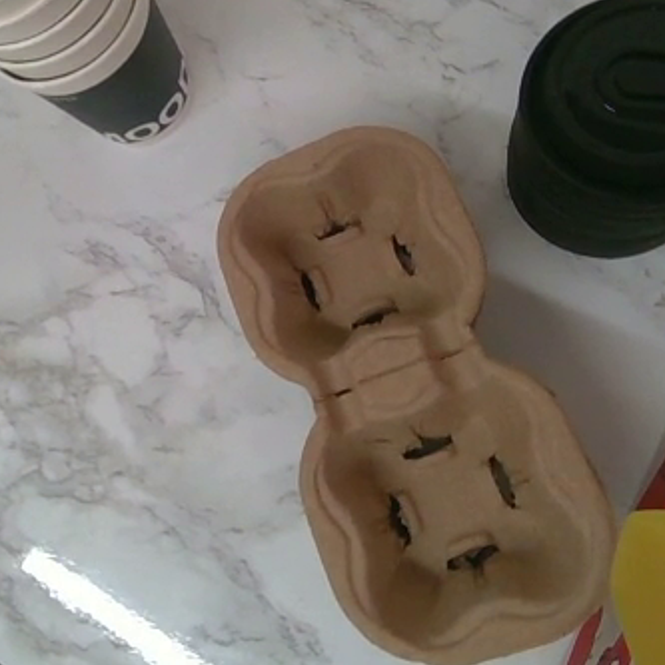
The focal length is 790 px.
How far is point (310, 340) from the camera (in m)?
0.350
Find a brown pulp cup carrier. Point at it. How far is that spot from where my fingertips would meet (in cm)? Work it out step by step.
Where the fingertips would meet: pixel (228, 547), depth ≈ 9.3 cm
Brown pulp cup carrier: pixel (414, 408), depth ≈ 30.9 cm
Ahead = object depth - fingertip depth = 30.9 - 9.3 = 21.6 cm
Right of the fingertips ≈ 7.5 cm
Down from the fingertips ≈ 2.9 cm
Distance = sqrt(ahead^2 + right^2 + down^2) = sqrt(21.6^2 + 7.5^2 + 2.9^2) = 23.0 cm
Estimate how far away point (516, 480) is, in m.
0.320
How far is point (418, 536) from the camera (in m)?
0.331
